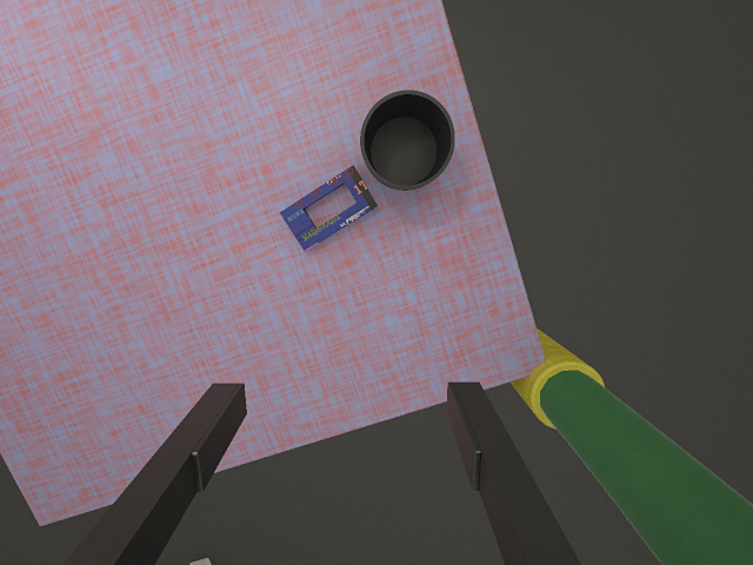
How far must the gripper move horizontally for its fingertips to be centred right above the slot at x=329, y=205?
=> 9.1 centimetres.
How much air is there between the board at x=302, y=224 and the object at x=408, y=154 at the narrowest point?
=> 1.5 centimetres.
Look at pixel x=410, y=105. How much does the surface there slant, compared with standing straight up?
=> 4 deg.
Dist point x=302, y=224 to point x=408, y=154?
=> 14.5 centimetres.
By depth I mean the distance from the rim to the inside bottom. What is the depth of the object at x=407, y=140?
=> 6.4 centimetres.
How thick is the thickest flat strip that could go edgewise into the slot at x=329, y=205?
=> 2.7 centimetres.
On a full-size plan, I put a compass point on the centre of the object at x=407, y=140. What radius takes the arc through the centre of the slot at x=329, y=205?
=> 10.4 centimetres.
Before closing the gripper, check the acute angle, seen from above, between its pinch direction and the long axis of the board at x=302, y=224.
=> 31 deg.
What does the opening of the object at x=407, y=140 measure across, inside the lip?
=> 8.4 centimetres.
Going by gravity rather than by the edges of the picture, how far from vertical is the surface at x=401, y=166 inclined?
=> 90 deg.
